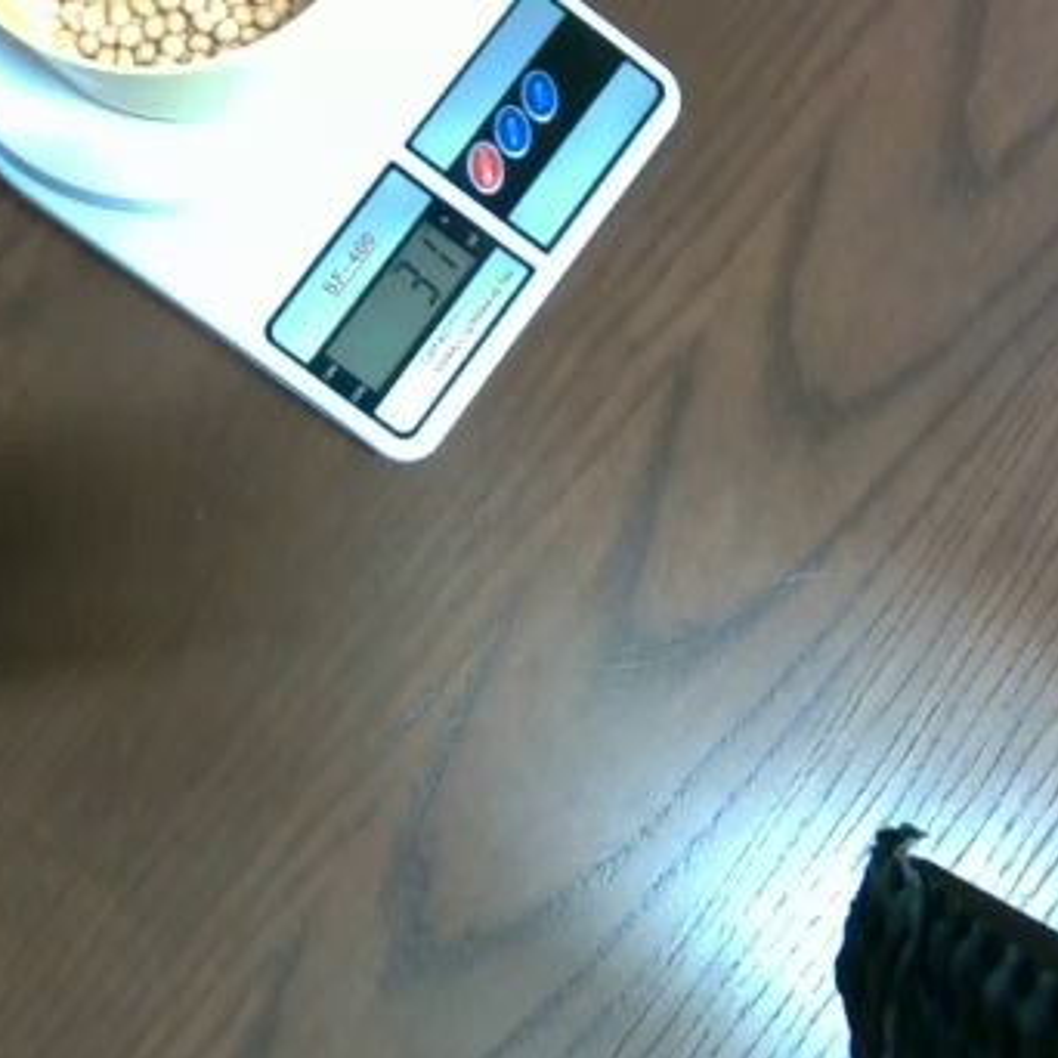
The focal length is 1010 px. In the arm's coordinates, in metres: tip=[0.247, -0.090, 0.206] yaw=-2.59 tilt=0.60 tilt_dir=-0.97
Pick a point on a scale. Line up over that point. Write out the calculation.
Scale: at (357, 221)
Where the gripper would land: (401, 765)
Error right in the picture ≈ -0.014 m
Error up in the picture ≈ 0.164 m
Picture right, in the arm's axes = (cos(yaw), sin(yaw)) = (cos(-2.59), sin(-2.59)) = (-0.852, -0.524)
Picture up, in the arm's axes = (-sin(yaw), cos(yaw)) = (0.524, -0.852)
Move = error right * picture right + error up * picture up = -0.014 * (-0.852, -0.524) + 0.164 * (0.524, -0.852) = (0.098, -0.132) m
New position = tip + move = (0.247, -0.090) + (0.098, -0.132) = (0.345, -0.222) m
Distance to move = sqrt(0.098^2 + (-0.132)^2) = 0.164 m
Lined up before the move (within 0.02 m)? 0.164 >= 0.02, so no
